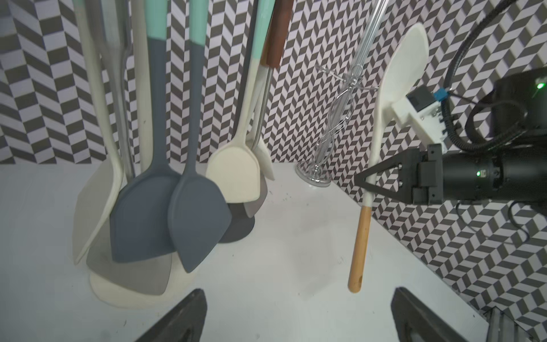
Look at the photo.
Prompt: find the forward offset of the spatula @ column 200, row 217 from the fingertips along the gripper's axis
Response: 5.5 inches.

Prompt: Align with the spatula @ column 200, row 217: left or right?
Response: Left.

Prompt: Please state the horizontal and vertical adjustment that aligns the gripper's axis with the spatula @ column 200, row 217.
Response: 4.6 inches to the left; 2.4 inches down.

